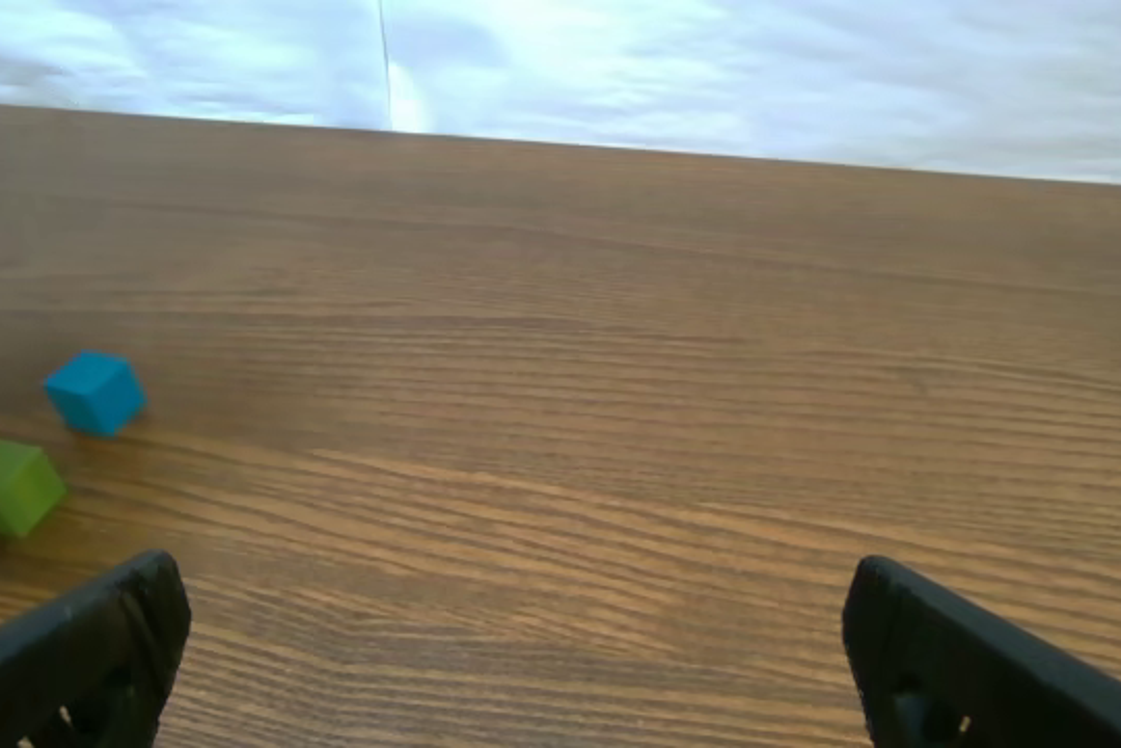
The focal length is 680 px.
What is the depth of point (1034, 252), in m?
0.443
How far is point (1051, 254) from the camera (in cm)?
44.0
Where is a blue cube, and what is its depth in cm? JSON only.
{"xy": [94, 391], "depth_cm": 30.3}
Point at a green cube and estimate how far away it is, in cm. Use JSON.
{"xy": [3, 485], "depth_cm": 26.0}
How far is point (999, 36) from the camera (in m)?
0.467
